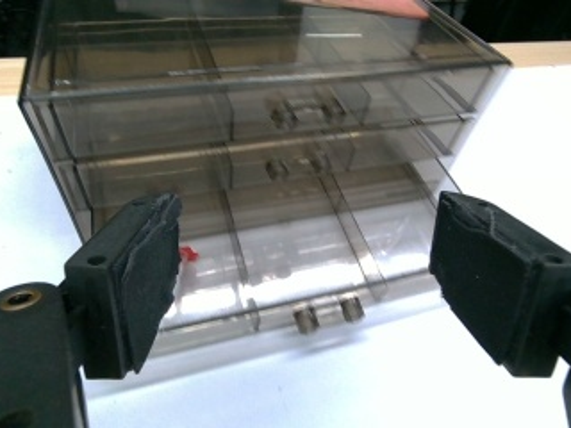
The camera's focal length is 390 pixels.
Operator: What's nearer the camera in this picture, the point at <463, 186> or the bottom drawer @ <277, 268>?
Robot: The bottom drawer @ <277, 268>
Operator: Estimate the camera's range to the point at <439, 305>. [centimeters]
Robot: 22.6 centimeters
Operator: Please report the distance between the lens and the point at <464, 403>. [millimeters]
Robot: 192 millimeters
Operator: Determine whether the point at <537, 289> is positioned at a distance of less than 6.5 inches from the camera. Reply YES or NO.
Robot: YES
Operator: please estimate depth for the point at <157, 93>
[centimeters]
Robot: 15.7 centimeters
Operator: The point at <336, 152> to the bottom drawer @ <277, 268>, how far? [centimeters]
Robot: 7.5 centimeters
